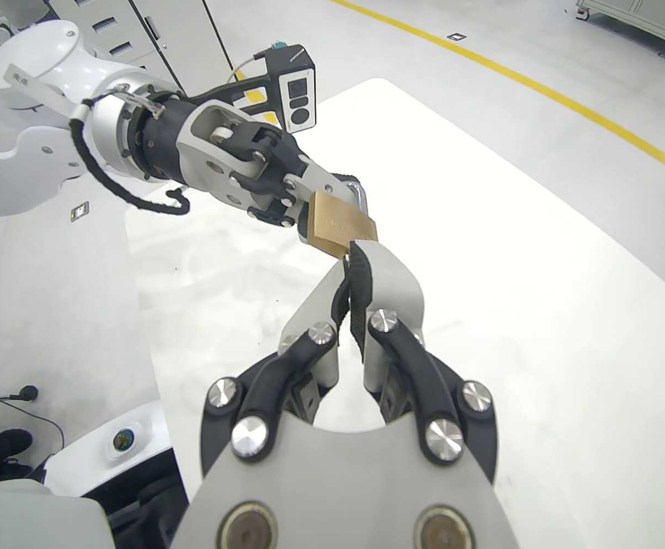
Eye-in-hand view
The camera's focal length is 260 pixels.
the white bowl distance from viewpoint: white bowl not visible
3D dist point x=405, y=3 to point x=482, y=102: 196.4 cm
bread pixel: not in the image
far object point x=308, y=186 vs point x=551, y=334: point x=551, y=334
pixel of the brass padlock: x=342, y=226
